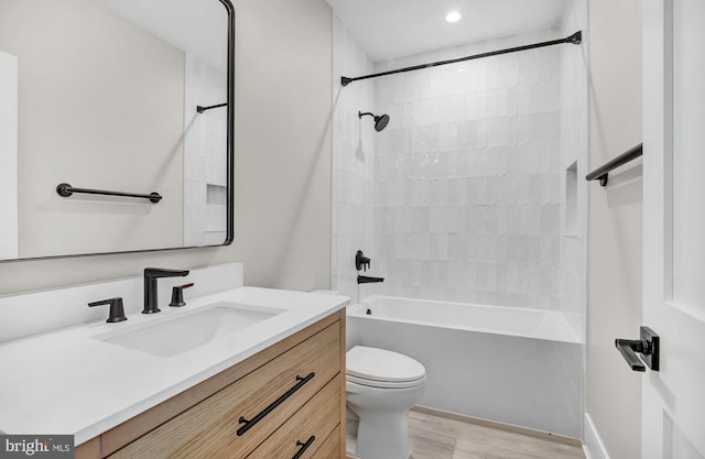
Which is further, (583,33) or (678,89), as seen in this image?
(583,33)

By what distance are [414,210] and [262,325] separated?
2.36 meters

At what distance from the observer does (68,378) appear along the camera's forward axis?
0.61 metres

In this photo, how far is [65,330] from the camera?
2.93 feet

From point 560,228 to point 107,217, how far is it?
8.97ft

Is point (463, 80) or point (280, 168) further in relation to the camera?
point (463, 80)

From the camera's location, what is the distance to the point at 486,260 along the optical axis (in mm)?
2875

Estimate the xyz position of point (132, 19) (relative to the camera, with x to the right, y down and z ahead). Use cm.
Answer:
(-68, -66, 112)

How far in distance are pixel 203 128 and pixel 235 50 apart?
43 cm

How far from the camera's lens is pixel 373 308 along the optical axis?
117 inches

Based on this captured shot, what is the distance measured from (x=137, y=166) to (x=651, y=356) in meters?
1.38

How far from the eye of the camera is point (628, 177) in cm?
121

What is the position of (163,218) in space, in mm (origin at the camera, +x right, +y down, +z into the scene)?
(-645, -38, 1224)

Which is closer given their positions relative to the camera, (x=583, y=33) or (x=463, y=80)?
(x=583, y=33)

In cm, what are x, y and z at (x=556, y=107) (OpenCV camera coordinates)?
(150, -90, 262)

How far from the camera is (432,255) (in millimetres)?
3061

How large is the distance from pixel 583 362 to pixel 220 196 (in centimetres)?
197

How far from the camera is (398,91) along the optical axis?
3.16m

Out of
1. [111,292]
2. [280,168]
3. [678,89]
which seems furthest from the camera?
[280,168]

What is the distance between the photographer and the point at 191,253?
4.41ft

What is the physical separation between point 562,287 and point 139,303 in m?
2.58

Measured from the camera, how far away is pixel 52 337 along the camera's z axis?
839mm

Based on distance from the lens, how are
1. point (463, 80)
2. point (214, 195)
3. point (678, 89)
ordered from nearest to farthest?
point (678, 89), point (214, 195), point (463, 80)
